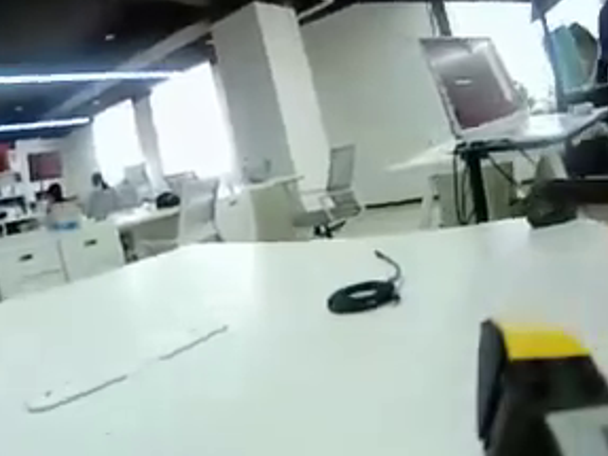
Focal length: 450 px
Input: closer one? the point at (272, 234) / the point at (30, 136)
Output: point at (272, 234)
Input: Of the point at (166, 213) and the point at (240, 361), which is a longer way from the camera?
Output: point at (166, 213)
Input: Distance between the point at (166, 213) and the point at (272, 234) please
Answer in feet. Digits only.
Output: 3.8
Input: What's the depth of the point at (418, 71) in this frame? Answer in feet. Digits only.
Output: 15.8
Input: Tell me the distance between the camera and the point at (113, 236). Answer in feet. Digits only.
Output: 8.5
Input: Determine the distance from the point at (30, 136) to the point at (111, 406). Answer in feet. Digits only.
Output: 21.7
